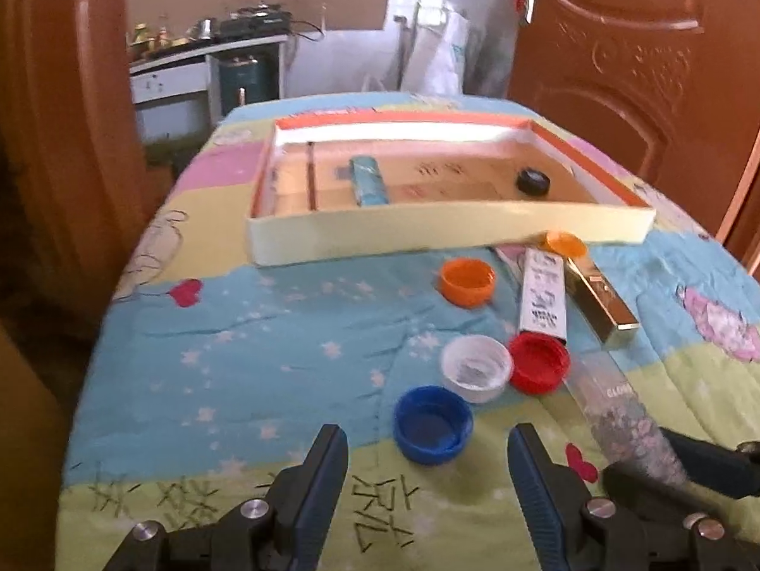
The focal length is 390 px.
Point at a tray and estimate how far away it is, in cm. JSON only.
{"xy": [446, 232], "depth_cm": 23.4}
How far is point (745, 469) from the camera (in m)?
0.106
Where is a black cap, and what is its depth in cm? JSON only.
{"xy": [533, 181], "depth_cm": 30.5}
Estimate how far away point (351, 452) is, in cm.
14.1
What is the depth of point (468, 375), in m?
0.165
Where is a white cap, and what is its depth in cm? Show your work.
Position in the image: (476, 365)
Edge pixels: (444, 347), (505, 385)
Span in pixels = √((505 - 444)² + (385 - 347)²) = 72 px
Real span ≈ 3.2 cm
Distance from the camera = focal length · real span / span in pixels = 390 · 3.2 / 72 = 17.3 cm
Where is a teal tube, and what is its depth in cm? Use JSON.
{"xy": [370, 181], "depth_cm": 26.8}
